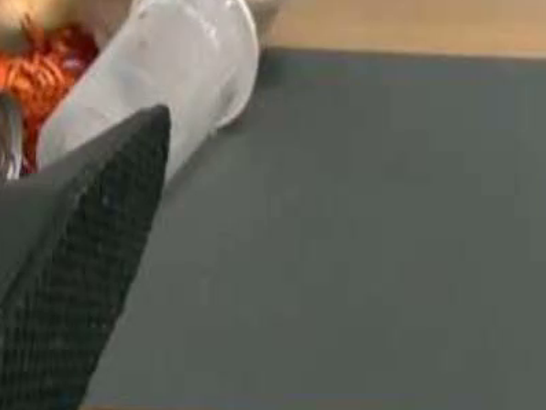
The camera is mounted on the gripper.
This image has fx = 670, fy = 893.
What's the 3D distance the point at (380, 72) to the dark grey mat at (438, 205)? Straight line: 20.1 centimetres.
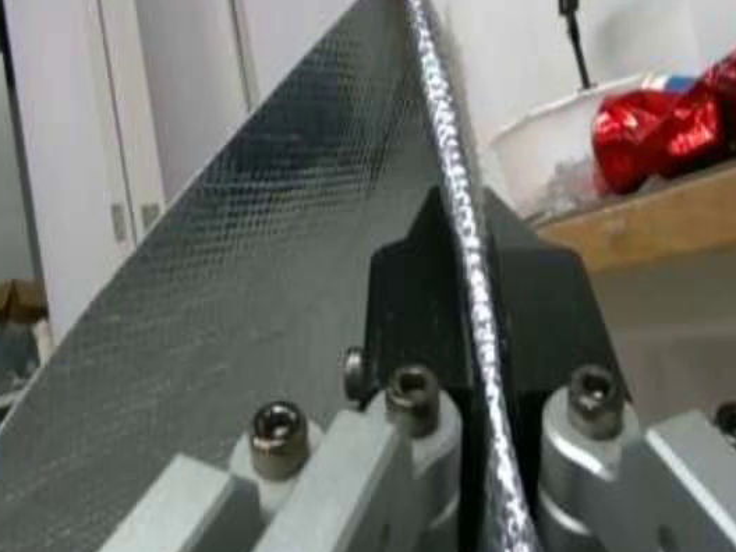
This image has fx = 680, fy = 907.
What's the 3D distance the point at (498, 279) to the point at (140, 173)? Straight line: 114.6 centimetres.
